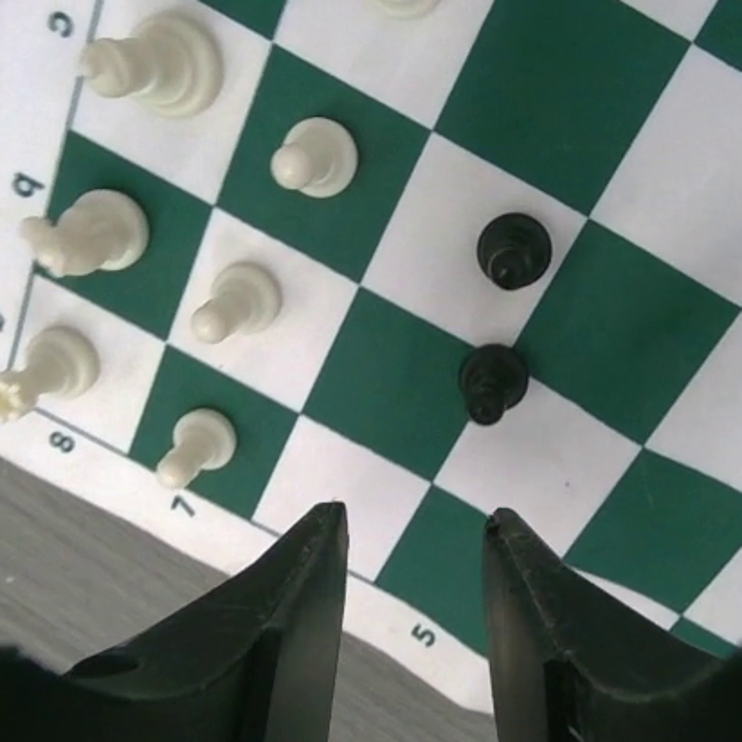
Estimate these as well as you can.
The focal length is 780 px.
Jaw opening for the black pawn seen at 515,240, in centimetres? 1.5
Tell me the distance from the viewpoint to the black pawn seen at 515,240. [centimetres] 16.3
